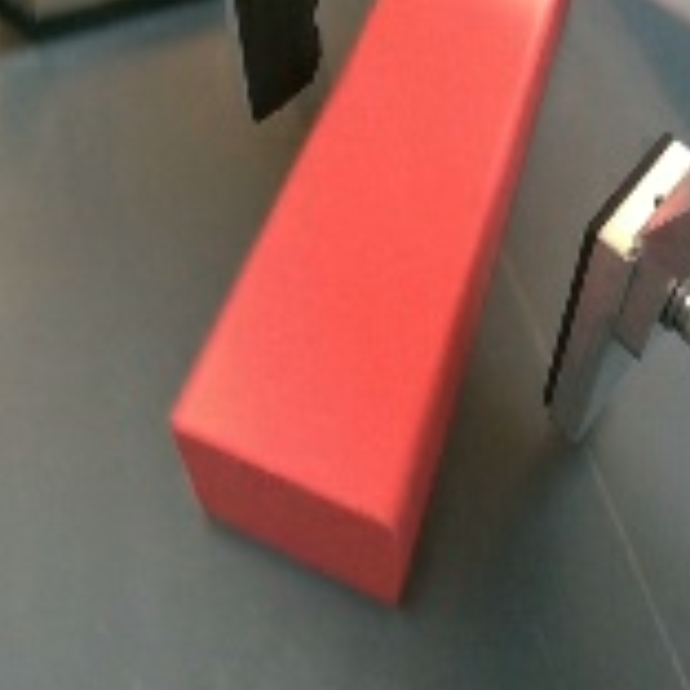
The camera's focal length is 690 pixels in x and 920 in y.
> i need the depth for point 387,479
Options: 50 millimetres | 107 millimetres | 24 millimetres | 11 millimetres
107 millimetres
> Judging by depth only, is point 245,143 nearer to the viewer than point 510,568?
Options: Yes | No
No
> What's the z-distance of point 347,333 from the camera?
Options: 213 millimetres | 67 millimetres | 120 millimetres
120 millimetres
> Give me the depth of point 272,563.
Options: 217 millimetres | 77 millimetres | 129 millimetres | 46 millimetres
129 millimetres
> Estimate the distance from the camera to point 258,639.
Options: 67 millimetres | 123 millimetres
123 millimetres
